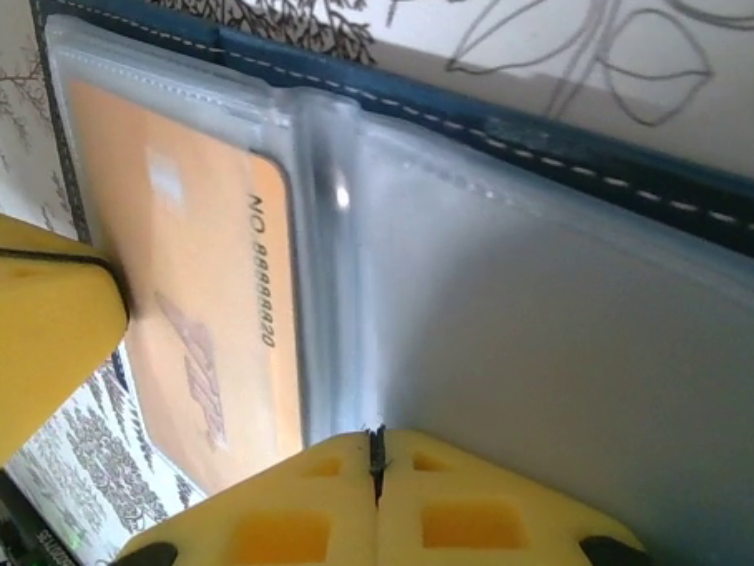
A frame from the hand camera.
Quick check: is the orange card seen at (x=173, y=301) to the left of the end effector? Reply YES or NO.
YES.
Which way in the image, up or down, should the robot move the navy cover seen at (x=696, y=209) to put it at the orange card seen at (x=173, y=301)?
down
Horizontal position check: is the orange card seen at (x=173, y=301) right or left of the navy cover seen at (x=696, y=209) in the image?
left
